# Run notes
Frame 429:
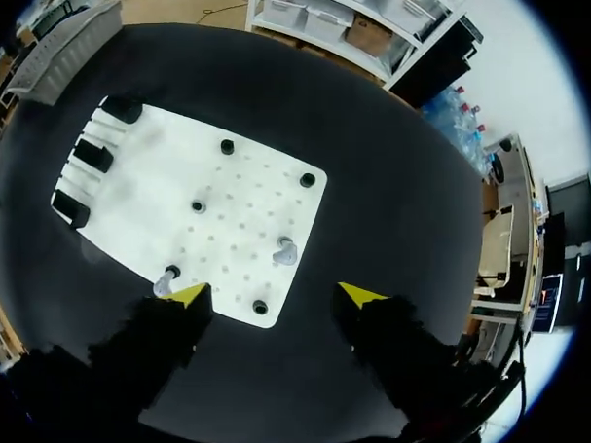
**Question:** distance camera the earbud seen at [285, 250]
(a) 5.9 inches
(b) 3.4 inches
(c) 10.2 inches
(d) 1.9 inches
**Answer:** a

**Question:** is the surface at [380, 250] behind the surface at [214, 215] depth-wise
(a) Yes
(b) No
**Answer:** a

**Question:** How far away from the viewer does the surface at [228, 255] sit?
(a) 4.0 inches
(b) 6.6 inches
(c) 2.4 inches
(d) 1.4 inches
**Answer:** b

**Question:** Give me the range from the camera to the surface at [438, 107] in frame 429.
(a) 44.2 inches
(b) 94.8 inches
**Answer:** a

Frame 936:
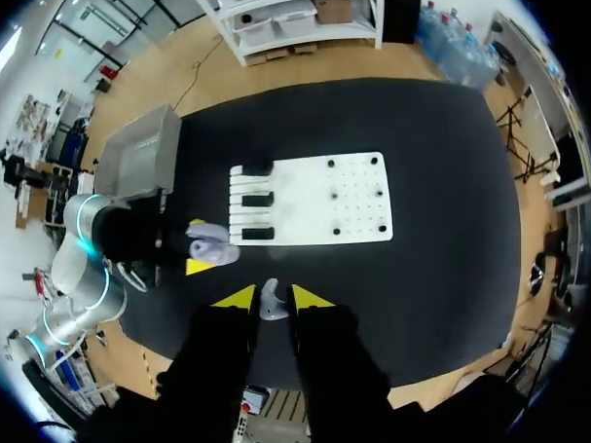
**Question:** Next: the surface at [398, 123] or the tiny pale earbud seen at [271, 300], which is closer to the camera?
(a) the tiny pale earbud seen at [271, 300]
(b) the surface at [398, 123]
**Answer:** a

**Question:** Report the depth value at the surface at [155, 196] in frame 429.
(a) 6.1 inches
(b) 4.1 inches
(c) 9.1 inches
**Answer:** a

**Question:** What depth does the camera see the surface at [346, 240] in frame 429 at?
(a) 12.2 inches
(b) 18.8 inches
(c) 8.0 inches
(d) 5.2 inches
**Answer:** c

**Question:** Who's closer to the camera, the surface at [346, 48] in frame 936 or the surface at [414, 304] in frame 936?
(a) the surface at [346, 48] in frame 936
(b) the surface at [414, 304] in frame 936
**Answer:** b

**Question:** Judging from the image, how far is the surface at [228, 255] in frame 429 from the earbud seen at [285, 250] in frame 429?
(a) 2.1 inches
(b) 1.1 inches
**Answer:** a

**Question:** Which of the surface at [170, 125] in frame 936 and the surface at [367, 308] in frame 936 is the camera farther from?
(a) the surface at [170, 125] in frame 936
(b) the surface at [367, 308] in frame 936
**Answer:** a

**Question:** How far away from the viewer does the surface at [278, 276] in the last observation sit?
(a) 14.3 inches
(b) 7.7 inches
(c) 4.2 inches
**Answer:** a

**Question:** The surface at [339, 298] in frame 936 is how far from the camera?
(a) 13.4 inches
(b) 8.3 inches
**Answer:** a

